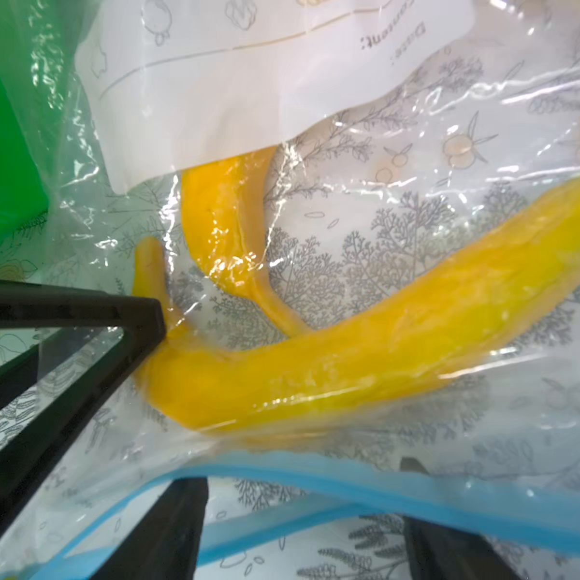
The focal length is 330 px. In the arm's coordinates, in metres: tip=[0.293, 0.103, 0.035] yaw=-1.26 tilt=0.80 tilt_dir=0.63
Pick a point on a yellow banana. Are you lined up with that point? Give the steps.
Yellow banana: at (224, 186)
Where the gripper would land, going straight down: (320, 462)
Error right in the image ≈ -0.031 m
Error up in the image ≈ 0.095 m
Image right, in the arm's axes = (cos(yaw), sin(yaw)) = (cos(-1.26), sin(-1.26)) = (0.306, -0.952)
Image up, in the arm's axes = (-sin(yaw), cos(yaw)) = (0.952, 0.306)
Move = error right * image right + error up * image up = -0.031 * (0.306, -0.952) + 0.095 * (0.952, 0.306) = (0.081, 0.059) m
New position = tip + move = (0.293, 0.103) + (0.081, 0.059) = (0.374, 0.162) m
Length of the move = sqrt(0.081^2 + 0.059^2) = 0.100 m
Lined up (within 0.02 m)? 0.100 >= 0.02, so no
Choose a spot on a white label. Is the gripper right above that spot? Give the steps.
White label: at (208, 79)
Where the gripper would land, going straight down: (320, 462)
Error right in the image ≈ -0.032 m
Error up in the image ≈ 0.130 m
Image right, in the arm's axes = (cos(yaw), sin(yaw)) = (cos(-1.26), sin(-1.26)) = (0.306, -0.952)
Image up, in the arm's axes = (-sin(yaw), cos(yaw)) = (0.952, 0.306)
Move = error right * image right + error up * image up = -0.032 * (0.306, -0.952) + 0.130 * (0.952, 0.306) = (0.114, 0.070) m
New position = tip + move = (0.293, 0.103) + (0.114, 0.070) = (0.407, 0.173) m
Length of the move = sqrt(0.114^2 + 0.070^2) = 0.134 m
Lined up (within 0.02 m)? 0.134 >= 0.02, so no
